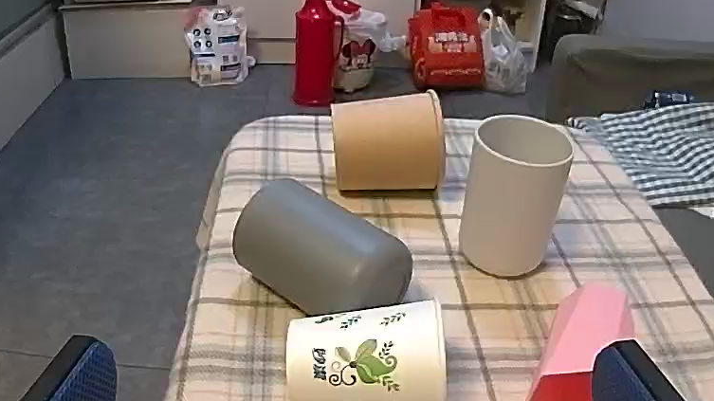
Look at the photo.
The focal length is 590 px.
Express, in the camera's frame, the shift needed to bring the brown cup at (x=387, y=138) to the location of the pink cup at (x=578, y=369): left/right, up/down, forward/back. Report lengths in centimetres.
Right 9.0 cm, down 13.0 cm, back 18.7 cm

which way does the grey cup at (x=321, y=246) need to move to get to the white cup at (x=514, y=193)? left or right?
Right

Can you tell me if the white cup at (x=514, y=193) is narrow enough for a gripper that opens to 2.9 cm?
Nope

Look at the pink cup at (x=578, y=369): is the leaf-print cup at (x=366, y=361) to its left or its right in the photo?
Left

Does the leaf-print cup at (x=366, y=361) need to move down or up in the image so that it reaches the white cup at (x=514, y=193)?
Up

When the brown cup at (x=387, y=138) is moved over to the leaf-print cup at (x=366, y=361), does it end up farther from the camera or closer to it?
Closer

To head to the grey cup at (x=321, y=246), should the pink cup at (x=578, y=369) move down or up in the image?
Up

Is the brown cup at (x=387, y=138) wider than a width of 20 cm?
Nope

